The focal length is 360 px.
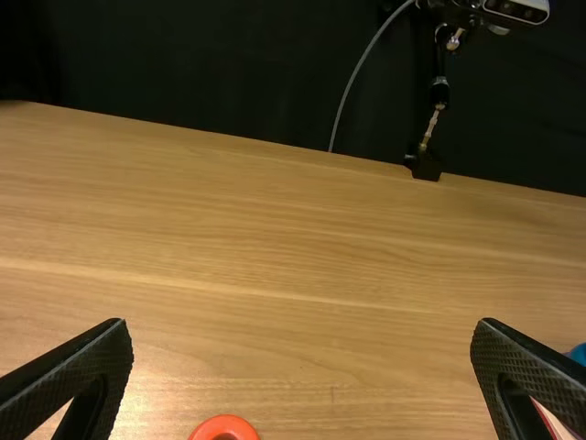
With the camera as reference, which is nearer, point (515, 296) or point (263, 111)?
point (515, 296)

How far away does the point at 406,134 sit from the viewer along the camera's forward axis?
26.37 inches

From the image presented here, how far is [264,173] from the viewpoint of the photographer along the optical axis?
0.505 m

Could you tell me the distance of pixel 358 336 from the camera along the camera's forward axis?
0.961ft

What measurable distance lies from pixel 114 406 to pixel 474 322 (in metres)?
0.336

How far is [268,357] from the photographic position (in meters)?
0.261

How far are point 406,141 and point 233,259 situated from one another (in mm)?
466

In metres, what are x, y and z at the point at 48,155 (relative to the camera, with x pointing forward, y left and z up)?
(0.436, 0.305, 0.077)

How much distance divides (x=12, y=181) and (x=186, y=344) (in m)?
0.287

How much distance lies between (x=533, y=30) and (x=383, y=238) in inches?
19.62

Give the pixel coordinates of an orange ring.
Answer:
(225,427)

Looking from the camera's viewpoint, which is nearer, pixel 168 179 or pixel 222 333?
pixel 222 333

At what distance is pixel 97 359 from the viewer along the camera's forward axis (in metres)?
0.069

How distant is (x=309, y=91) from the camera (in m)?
0.621

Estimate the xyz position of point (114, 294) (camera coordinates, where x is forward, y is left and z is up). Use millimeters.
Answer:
(281, 143, -60)

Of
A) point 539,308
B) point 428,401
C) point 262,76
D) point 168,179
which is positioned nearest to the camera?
point 428,401

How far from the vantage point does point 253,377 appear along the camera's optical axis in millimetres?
246

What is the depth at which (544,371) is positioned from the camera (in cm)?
6.2
